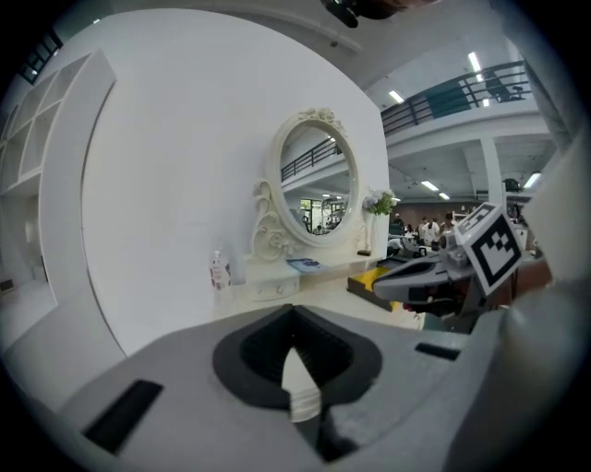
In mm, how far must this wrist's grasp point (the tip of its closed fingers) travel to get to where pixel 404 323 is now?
396

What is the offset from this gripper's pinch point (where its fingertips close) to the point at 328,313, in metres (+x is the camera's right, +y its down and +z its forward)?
(0.016, 0.001, -0.021)

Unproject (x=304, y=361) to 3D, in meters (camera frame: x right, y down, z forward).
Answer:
(0.008, 0.099, 0.087)

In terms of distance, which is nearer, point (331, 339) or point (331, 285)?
point (331, 339)

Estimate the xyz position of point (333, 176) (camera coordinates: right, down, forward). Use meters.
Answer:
(0.214, -0.322, 0.697)

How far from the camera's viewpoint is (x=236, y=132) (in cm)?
45.8

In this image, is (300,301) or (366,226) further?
(366,226)

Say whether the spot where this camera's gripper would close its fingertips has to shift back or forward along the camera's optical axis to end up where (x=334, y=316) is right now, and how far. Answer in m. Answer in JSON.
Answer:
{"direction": "back", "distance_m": 0.026}

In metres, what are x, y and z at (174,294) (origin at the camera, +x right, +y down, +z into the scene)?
(-0.514, 0.253, 0.468)

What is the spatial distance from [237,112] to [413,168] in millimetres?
4224

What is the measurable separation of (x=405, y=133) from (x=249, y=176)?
10.639 ft

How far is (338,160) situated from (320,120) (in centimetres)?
23.4

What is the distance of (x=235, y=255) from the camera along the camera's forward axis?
1.780 feet

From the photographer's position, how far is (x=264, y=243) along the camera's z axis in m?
0.52

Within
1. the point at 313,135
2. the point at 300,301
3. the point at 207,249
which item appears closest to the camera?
the point at 300,301

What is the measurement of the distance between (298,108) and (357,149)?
40.7 centimetres

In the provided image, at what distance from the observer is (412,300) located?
0.13m

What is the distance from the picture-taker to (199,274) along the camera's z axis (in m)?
0.51

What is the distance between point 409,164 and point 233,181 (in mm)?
3970

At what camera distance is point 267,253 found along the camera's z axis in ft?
1.75

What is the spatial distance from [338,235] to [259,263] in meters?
0.41

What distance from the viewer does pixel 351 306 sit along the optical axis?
0.40 metres

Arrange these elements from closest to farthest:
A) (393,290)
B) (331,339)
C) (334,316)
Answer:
(331,339)
(334,316)
(393,290)

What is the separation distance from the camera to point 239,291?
48.0 cm

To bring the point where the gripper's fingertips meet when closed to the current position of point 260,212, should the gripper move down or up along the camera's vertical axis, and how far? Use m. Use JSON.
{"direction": "up", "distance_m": 0.143}

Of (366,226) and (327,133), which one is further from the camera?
(366,226)

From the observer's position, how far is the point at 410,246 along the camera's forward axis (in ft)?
6.04
